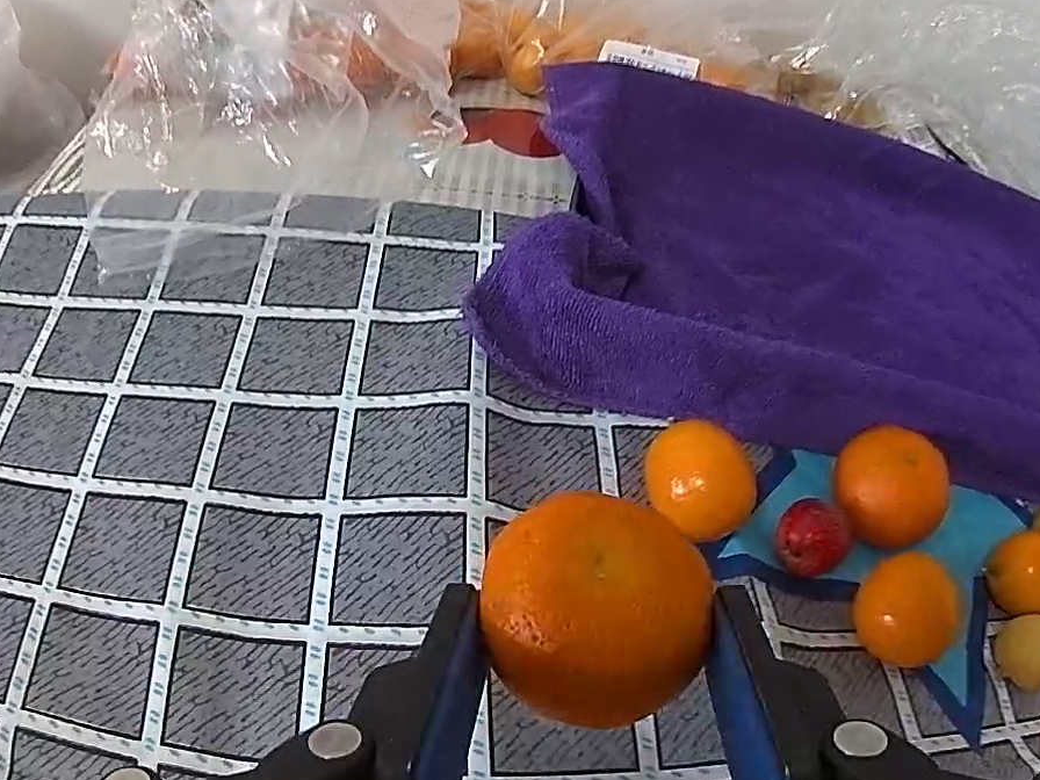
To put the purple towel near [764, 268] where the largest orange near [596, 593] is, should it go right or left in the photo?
left
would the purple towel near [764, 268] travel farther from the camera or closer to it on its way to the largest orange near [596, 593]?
closer
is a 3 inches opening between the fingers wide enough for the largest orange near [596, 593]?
yes
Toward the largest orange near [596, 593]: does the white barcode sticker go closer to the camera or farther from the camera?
closer
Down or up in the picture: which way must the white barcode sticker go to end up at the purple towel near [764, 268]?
down
